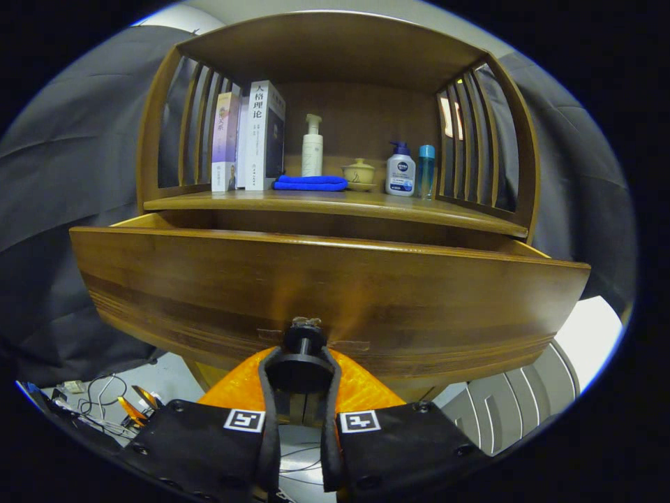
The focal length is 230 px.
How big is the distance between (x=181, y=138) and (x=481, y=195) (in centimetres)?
55.4

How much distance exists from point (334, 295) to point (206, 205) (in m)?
0.21

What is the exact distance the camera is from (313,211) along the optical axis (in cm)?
23.3

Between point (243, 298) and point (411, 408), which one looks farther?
point (243, 298)

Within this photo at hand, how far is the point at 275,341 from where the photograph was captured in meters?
0.14

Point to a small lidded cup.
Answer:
(359, 173)

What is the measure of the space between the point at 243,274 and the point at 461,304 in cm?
13.6

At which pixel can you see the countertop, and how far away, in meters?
(336,204), 0.234 meters

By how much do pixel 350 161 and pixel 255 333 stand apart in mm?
518

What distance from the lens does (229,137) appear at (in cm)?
34.0

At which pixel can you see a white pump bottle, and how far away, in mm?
(312,147), 429 mm

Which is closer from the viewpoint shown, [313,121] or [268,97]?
[268,97]

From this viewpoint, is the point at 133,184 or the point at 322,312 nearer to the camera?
the point at 322,312

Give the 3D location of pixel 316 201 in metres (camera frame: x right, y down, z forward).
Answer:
(-0.019, -0.061, 0.236)

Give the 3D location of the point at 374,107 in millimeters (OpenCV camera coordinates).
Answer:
(117, -429, 477)

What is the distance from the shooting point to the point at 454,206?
378mm

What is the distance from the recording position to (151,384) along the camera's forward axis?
1.955 feet

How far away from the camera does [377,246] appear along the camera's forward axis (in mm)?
116

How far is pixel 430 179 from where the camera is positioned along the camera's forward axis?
460 mm

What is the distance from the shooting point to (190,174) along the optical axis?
0.35 meters

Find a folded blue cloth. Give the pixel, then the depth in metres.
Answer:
(310,183), 0.404 metres

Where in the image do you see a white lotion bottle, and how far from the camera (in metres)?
[400, 170], 0.450 metres
